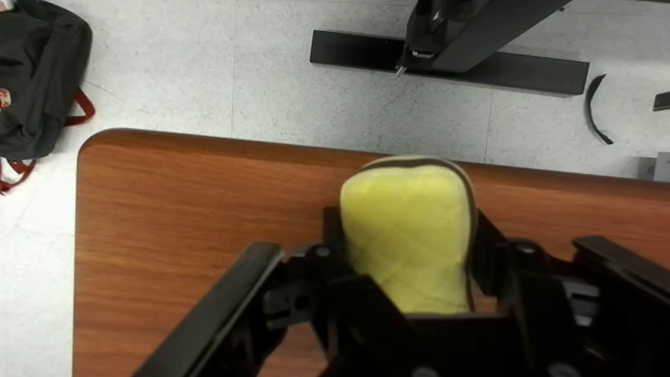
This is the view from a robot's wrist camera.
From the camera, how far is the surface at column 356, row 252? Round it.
16 cm
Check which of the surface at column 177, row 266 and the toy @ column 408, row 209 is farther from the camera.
The surface at column 177, row 266
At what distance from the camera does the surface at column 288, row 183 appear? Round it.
18 cm
